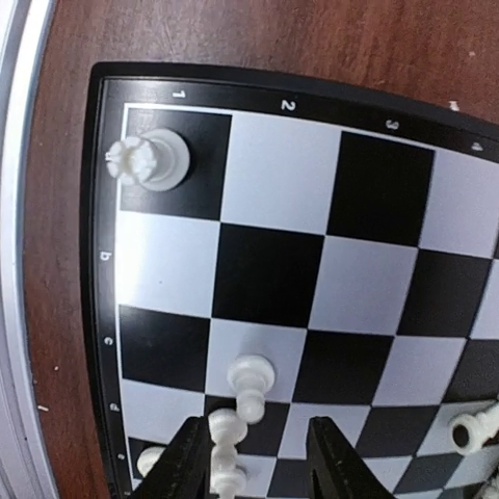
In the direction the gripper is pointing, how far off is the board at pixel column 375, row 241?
3.4 centimeters.
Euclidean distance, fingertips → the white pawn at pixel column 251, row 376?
2.2 centimeters.
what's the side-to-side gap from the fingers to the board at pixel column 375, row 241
Right: 3.6 centimeters.
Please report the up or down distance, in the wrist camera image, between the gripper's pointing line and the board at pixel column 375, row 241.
Up: 4.6 centimeters.
